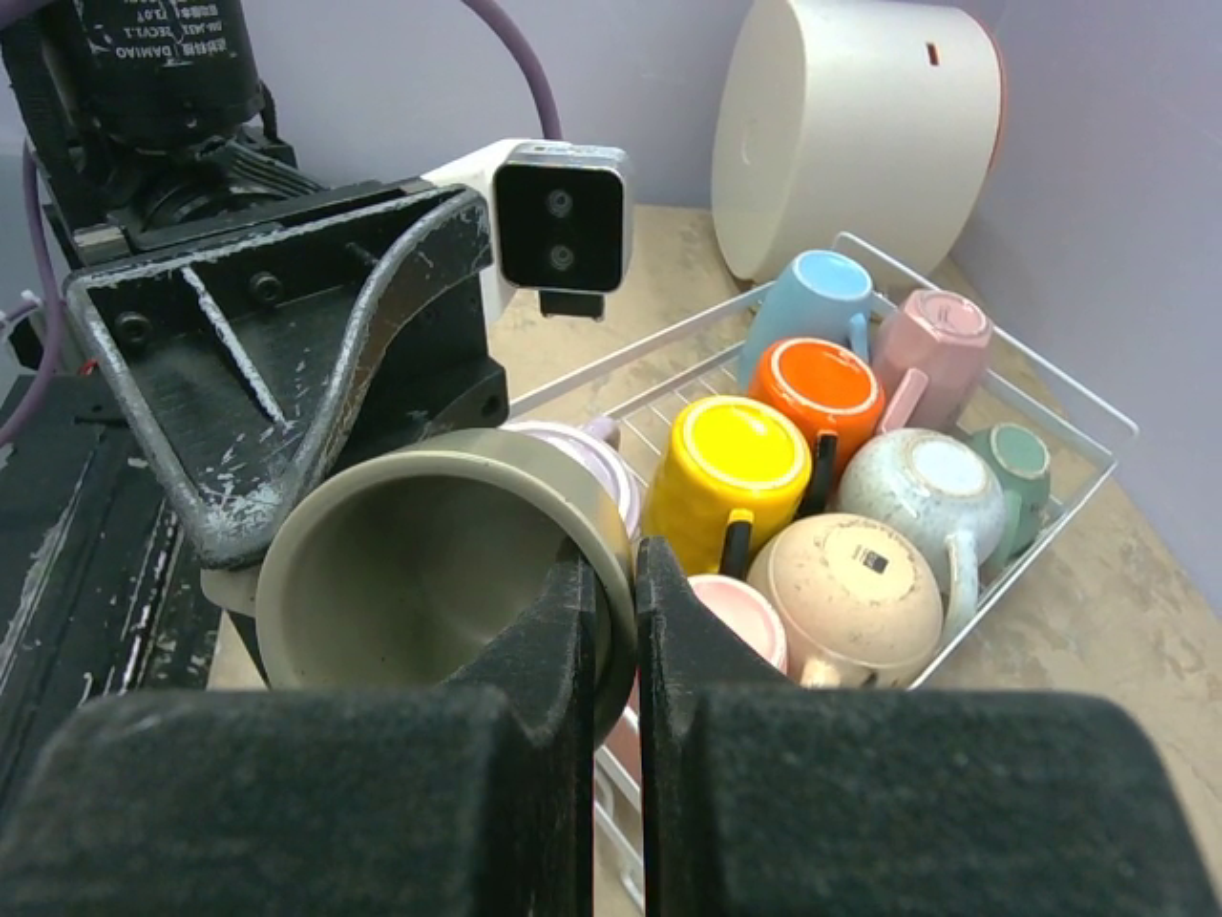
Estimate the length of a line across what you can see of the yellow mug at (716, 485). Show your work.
True size ≈ 7.8 cm
Edges: (660, 465), (793, 513)
Size in pixels = √((793 - 660)² + (513 - 465)²) = 141 px
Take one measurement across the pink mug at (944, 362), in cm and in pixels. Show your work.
True size ≈ 7.2 cm
Edges: (873, 362), (988, 362)
Size in pixels = 988 - 873 = 115 px
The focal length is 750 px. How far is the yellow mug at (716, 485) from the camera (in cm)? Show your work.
Depth = focal length · true size / size in pixels = 750 · 7.8 / 141 = 41.5 cm
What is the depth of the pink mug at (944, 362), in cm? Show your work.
Depth = focal length · true size / size in pixels = 750 · 7.2 / 115 = 47.0 cm
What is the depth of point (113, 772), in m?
0.03
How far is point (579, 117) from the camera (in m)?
0.78
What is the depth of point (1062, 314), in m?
0.72
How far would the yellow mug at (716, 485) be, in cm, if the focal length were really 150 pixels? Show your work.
Depth = focal length · true size / size in pixels = 150 · 7.8 / 141 = 8.3 cm
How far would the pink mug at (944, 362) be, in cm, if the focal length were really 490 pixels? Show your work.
Depth = focal length · true size / size in pixels = 490 · 7.2 / 115 = 30.7 cm
